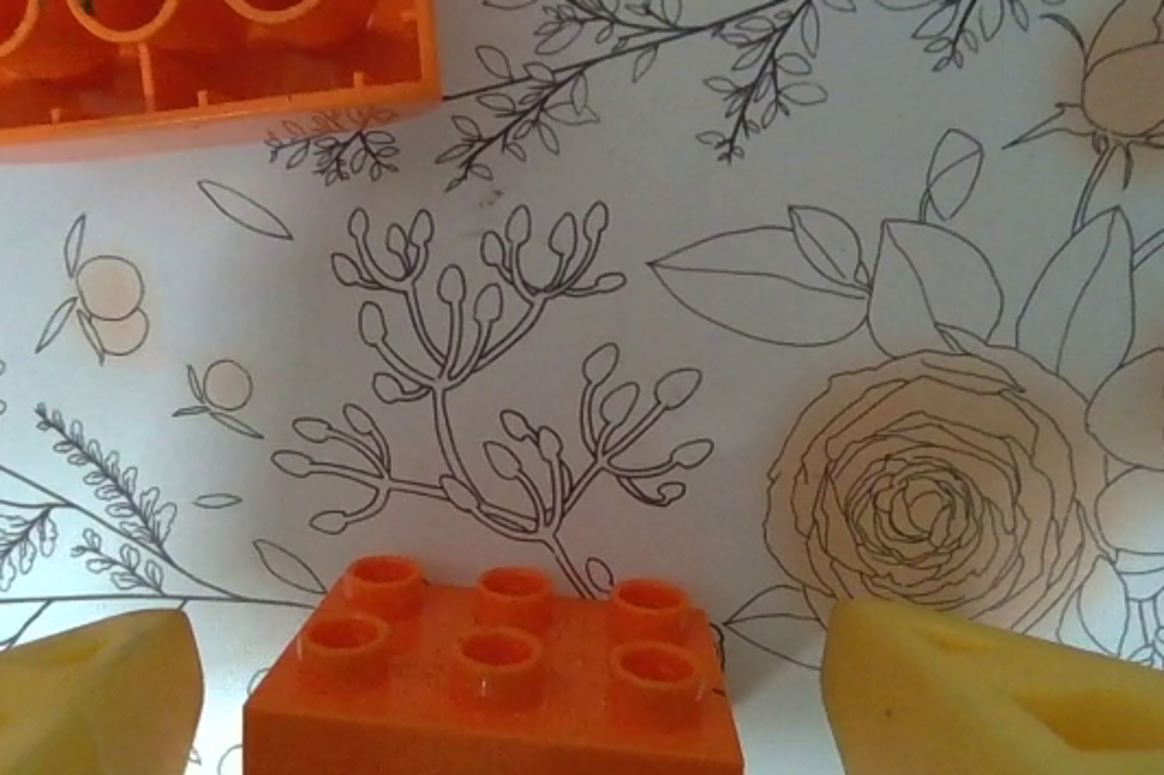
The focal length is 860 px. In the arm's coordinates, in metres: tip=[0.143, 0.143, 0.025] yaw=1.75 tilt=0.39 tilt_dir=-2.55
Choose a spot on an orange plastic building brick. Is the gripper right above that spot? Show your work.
Orange plastic building brick: at (503, 712)
Spot straight below the gripper: (513, 645)
Gap right in the image ≈ 0.001 m
Gap up in the image ≈ 0.000 m
Image right, in the arm's axes = (cos(yaw), sin(yaw)) = (cos(1.75), sin(1.75)) = (-0.178, 0.984)
Image up, in the arm's axes = (-sin(yaw), cos(yaw)) = (-0.984, -0.178)
Move = gap right × image right + gap up × image up = 0.001 × (-0.178, 0.984) + 0.000 × (-0.984, -0.178) = (0.000, 0.001) m
Target = tip + move = (0.143, 0.143) + (0.000, 0.001) = (0.143, 0.144) m
Distance to move = √(0.000² + 0.001²) = 0.001 m
Lined up (within 0.02 m)? 0.001 < 0.02, so yes
